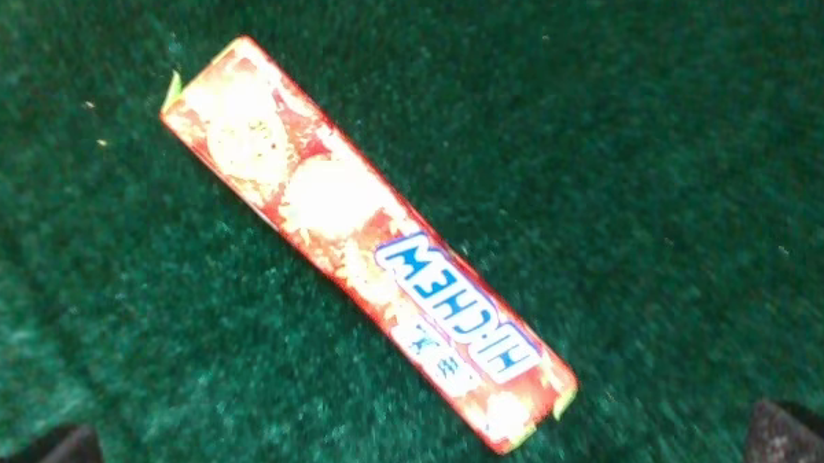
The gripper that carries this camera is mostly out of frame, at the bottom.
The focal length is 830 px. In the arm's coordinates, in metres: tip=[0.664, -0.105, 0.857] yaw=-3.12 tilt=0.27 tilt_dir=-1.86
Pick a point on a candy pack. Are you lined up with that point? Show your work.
Candy pack: at (371, 242)
Going straight down, the gripper lands at: (379, 316)
Offset right in the picture ≈ -0.002 m
Offset up in the picture ≈ 0.019 m
Picture right, in the arm's axes = (cos(yaw), sin(yaw)) = (cos(-3.12), sin(-3.12)) = (-1.000, -0.022)
Picture up, in the arm's axes = (-sin(yaw), cos(yaw)) = (0.022, -1.000)
Move = offset right × picture right + offset up × picture up = -0.002 × (-1.000, -0.022) + 0.019 × (0.022, -1.000) = (0.002, -0.019) m
Target = tip + move = (0.664, -0.105) + (0.002, -0.019) = (0.666, -0.124) m
Distance to move = √(0.002² + (-0.019)²) = 0.019 m
Lined up (within 0.02 m)? 0.019 < 0.02, so yes
